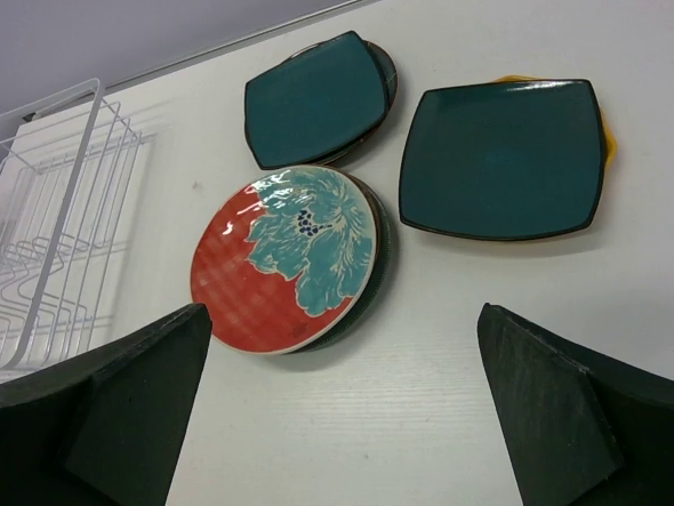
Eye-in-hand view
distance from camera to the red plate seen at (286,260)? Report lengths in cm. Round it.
48 cm.
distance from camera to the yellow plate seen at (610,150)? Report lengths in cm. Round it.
40 cm.
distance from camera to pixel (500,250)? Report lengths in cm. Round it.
42 cm.
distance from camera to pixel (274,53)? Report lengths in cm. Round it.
68 cm.
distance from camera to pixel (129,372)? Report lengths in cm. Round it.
10 cm.
